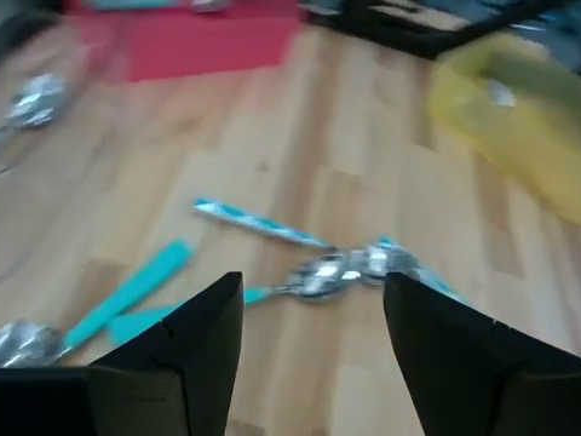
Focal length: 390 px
what depth is the spot at (199, 310) at
Answer in cm. Use a full sentence.

The camera depth at the spot at (199, 310) is 7.9 cm.

Estimate the distance from the camera to the spot at (366, 396). Answer in cm. Use a full sentence.

The estimated depth of the spot at (366, 396) from the camera is 28.4 cm.

What's the depth to the spot at (44, 172), in cm? Use a full sentence.

In this image, the depth of the spot at (44, 172) is roughly 33.3 cm.

Camera-to-spot at (465, 144) range, in cm? Use a full sentence.

The distance from the camera to the spot at (465, 144) is 49.8 cm.

Say the depth of the spot at (485, 264). Answer in cm. Use a full sentence.

Seen from the camera, the spot at (485, 264) lies at a depth of 38.5 cm.

Which object lies further away from the lens, the spot at (452, 42) or the spot at (162, 151)? Use a full sentence.

In this photo, of the spot at (452, 42) and the spot at (162, 151), the more distant one is the spot at (452, 42).

How far apart are the spot at (162, 151) and the spot at (452, 42) in real space, point to point, in cm? Use a full sentence.

As the crow flies, the spot at (162, 151) to the spot at (452, 42) is 45.7 cm.

